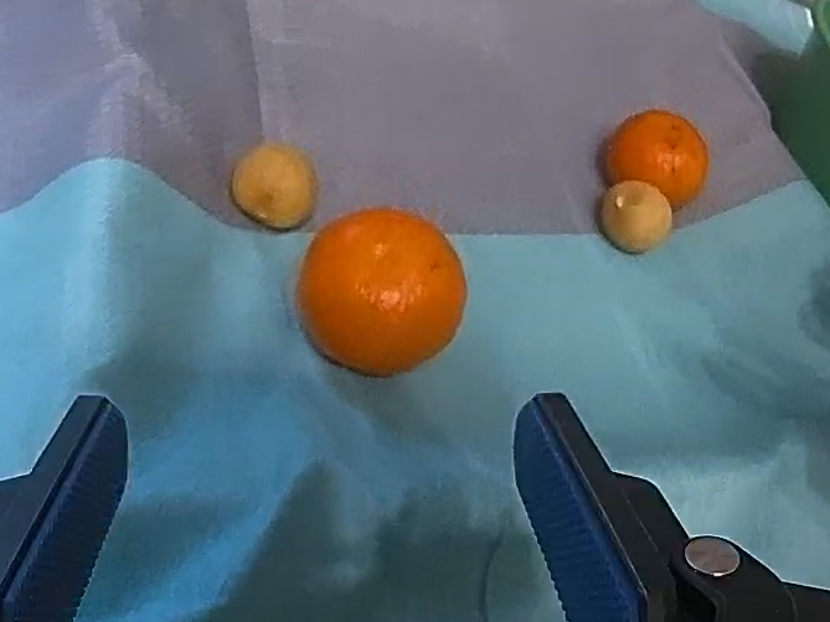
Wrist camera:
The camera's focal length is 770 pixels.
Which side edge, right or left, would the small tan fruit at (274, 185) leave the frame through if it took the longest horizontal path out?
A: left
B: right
B
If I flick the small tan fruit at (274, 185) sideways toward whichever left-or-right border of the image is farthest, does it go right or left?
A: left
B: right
B
